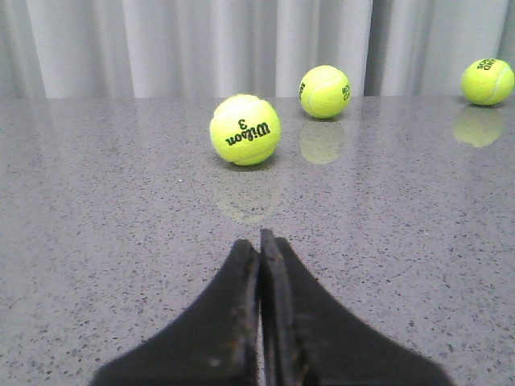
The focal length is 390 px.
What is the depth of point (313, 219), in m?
0.30
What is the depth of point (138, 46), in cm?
62.2
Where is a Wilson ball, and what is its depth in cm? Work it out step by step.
Position in the image: (245, 129)
Opposite edges: (211, 118), (278, 142)
Size in the image = √((278 − 211)² + (142 − 118)²) = 71 px
True size ≈ 6.8 cm
Distance from the camera = focal length × true size ÷ size in the image = 390 × 6.8 ÷ 71 = 37.4 cm
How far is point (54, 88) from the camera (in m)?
0.65
